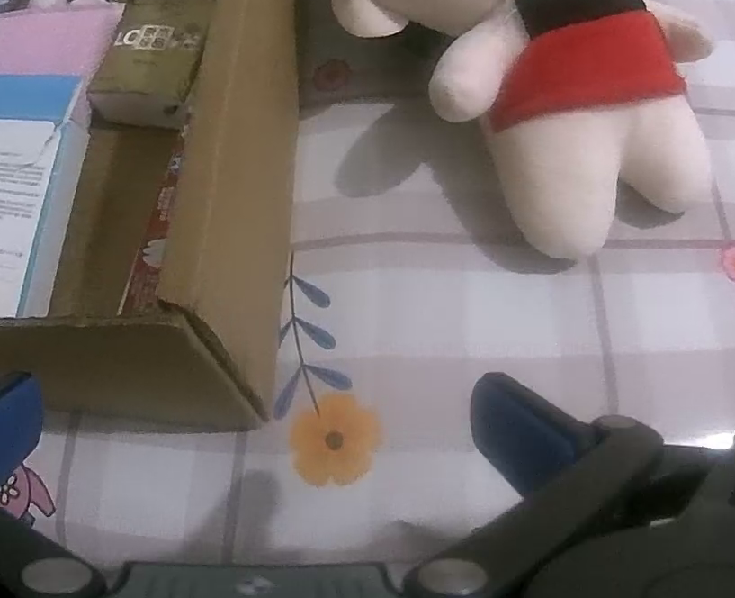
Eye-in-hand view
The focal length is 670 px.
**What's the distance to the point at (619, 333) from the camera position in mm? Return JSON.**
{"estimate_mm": 268}

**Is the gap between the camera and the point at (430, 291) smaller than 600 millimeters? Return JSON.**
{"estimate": true}

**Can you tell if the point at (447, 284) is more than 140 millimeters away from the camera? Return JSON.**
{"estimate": true}

